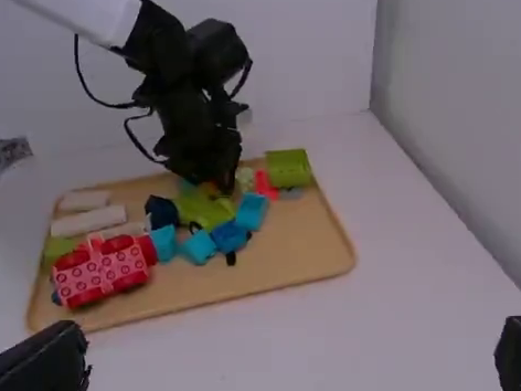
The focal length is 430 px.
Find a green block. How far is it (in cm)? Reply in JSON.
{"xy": [287, 165], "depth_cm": 63.5}
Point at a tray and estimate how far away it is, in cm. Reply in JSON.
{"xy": [302, 245], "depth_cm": 55.5}
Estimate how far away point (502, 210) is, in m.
0.545
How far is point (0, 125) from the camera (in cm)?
71.4
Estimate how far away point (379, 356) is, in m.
0.431
